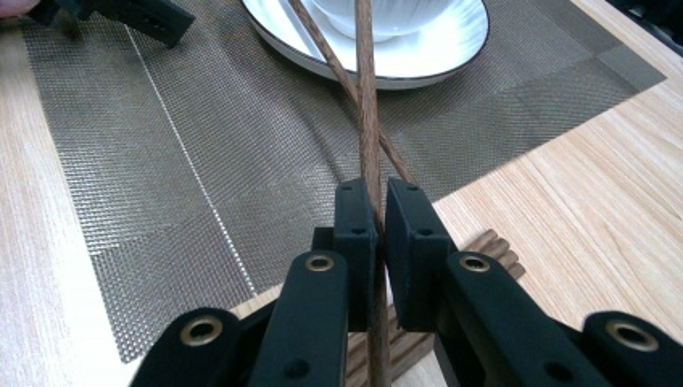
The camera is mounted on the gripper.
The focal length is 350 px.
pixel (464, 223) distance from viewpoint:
19.9 cm
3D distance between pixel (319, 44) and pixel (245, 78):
5.6 cm
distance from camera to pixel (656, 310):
19.3 cm
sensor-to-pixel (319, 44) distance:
19.8 cm
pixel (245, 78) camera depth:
22.3 cm
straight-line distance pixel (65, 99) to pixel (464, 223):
23.3 cm
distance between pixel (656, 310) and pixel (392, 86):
19.4 cm
